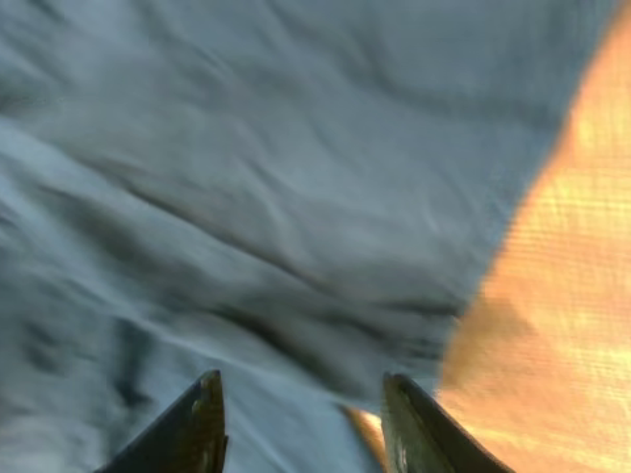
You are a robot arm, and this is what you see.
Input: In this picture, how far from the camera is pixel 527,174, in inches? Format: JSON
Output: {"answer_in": 6.5}
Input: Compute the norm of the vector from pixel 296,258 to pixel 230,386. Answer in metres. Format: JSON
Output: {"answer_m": 0.095}
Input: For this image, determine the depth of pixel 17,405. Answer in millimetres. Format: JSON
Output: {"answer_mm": 331}
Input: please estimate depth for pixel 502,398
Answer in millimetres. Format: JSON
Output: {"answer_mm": 187}
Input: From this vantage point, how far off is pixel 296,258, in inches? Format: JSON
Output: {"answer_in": 8.5}
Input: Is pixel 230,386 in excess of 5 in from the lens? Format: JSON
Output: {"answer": true}
